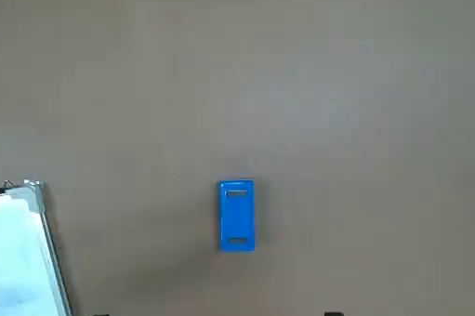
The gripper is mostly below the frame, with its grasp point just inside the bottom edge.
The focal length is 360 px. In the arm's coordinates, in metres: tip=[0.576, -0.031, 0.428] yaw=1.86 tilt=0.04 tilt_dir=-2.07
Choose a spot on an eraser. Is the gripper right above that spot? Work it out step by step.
Eraser: pixel (237, 214)
Going straight down, the gripper lands at: (243, 203)
Error right in the image ≈ -0.009 m
Error up in the image ≈ -0.017 m
Image right, in the arm's axes = (cos(yaw), sin(yaw)) = (cos(1.86), sin(1.86)) = (-0.285, 0.958)
Image up, in the arm's axes = (-sin(yaw), cos(yaw)) = (-0.958, -0.285)
Move = error right × image right + error up × image up = -0.009 × (-0.285, 0.958) + (-0.017) × (-0.958, -0.285) = (0.019, -0.004) m
New position = tip + move = (0.576, -0.031) + (0.019, -0.004) = (0.595, -0.035) m
Length of the move = √(0.019² + (-0.004)²) = 0.019 m
Lined up (within 0.02 m)? 0.019 < 0.02, so yes
